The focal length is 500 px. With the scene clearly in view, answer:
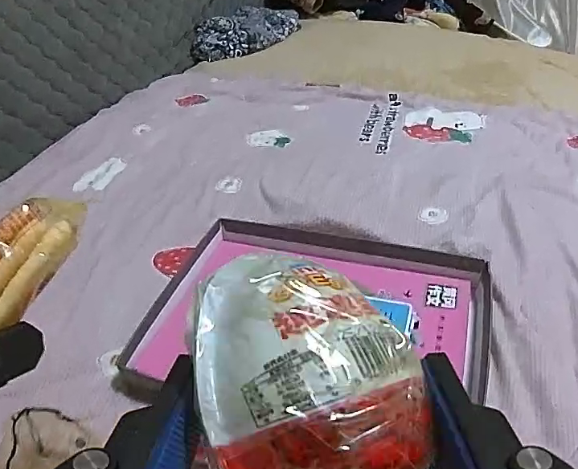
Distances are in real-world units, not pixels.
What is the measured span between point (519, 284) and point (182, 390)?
475 mm

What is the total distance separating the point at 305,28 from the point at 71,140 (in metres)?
1.009

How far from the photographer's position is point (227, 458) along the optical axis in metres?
0.087

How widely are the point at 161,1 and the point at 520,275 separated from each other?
1116mm

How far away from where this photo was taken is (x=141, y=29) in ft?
3.658

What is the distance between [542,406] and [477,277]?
6.59 inches

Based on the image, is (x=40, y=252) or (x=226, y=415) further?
(x=40, y=252)

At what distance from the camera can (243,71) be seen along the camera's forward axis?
116.3cm

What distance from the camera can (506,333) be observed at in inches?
17.21

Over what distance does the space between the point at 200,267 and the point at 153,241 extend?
0.088 metres

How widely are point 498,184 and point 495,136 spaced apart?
0.590ft

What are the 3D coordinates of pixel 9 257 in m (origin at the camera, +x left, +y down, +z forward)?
(0.102, 0.008, 0.159)

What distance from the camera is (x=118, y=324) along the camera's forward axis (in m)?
0.476

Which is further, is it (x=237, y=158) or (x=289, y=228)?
(x=237, y=158)

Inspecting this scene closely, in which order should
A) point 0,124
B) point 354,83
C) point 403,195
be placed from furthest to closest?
point 354,83
point 0,124
point 403,195

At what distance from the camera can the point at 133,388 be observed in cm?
41.9

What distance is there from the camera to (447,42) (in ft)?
4.438

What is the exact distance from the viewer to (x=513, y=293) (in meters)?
0.478

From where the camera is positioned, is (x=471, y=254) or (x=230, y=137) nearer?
(x=471, y=254)

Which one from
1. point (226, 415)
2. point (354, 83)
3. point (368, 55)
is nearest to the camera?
point (226, 415)

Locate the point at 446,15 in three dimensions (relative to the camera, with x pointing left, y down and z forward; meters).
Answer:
(-0.627, -0.889, 1.786)

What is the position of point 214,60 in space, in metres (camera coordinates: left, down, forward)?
(0.209, -0.478, 1.294)

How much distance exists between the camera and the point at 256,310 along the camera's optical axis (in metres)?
0.096
